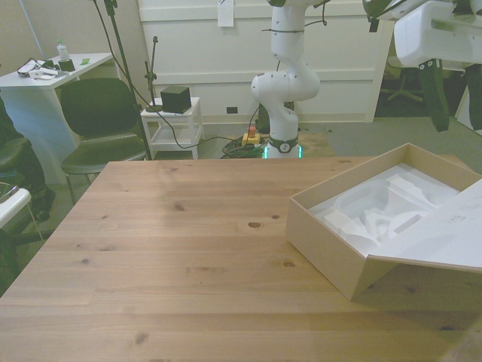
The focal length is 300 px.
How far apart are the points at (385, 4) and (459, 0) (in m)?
0.125
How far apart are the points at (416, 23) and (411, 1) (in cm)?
4.1
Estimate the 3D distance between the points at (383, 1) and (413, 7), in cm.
11.1
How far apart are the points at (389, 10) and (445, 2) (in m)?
0.120
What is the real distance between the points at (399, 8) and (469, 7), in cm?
9.4
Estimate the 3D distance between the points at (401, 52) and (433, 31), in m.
0.046
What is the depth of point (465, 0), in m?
0.415
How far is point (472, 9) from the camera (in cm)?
42.6
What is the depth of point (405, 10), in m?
0.428
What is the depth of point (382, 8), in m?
0.520
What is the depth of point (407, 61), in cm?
42.2
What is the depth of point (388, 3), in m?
0.507
